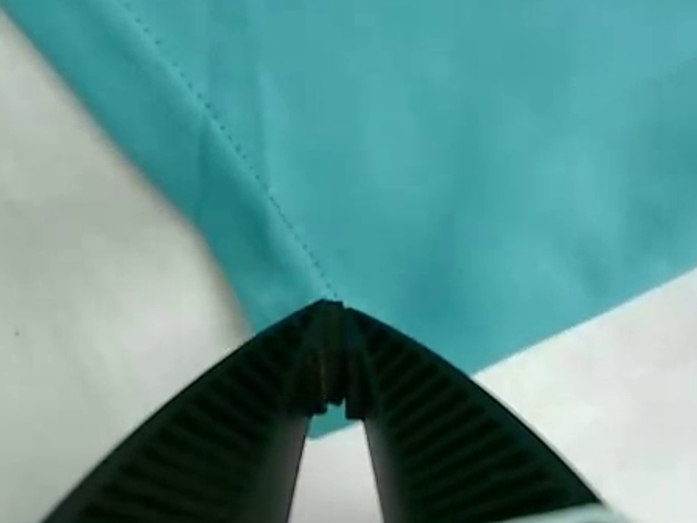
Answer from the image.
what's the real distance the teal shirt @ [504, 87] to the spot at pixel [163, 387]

roughly 105 millimeters

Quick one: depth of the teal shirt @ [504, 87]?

roughly 135 millimeters

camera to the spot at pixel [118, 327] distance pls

roughly 164 millimeters

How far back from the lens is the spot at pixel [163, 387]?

roughly 172 millimeters

